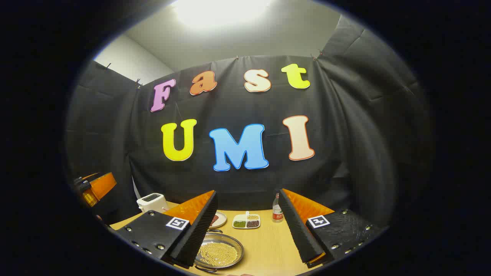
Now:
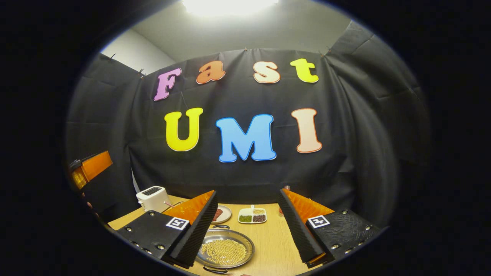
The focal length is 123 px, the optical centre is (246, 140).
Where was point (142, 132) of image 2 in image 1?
[141, 142]
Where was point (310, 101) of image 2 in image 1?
[302, 107]
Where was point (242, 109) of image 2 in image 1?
[234, 119]
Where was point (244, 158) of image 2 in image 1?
[237, 166]
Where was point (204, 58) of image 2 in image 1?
[197, 68]
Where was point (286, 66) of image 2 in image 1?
[277, 72]
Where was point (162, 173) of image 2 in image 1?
[160, 181]
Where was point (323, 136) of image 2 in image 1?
[315, 143]
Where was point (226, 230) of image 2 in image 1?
[219, 235]
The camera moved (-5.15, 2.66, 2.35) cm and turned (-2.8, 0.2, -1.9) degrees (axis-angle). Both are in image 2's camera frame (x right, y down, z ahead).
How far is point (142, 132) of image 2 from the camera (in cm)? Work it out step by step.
In image 1: (141, 142)
Lens distortion: too large to triangulate
Depth by eye ~ 71.0 cm
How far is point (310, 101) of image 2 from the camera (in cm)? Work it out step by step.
In image 1: (302, 107)
Lens distortion: too large to triangulate
Depth by eye ~ 70.8 cm
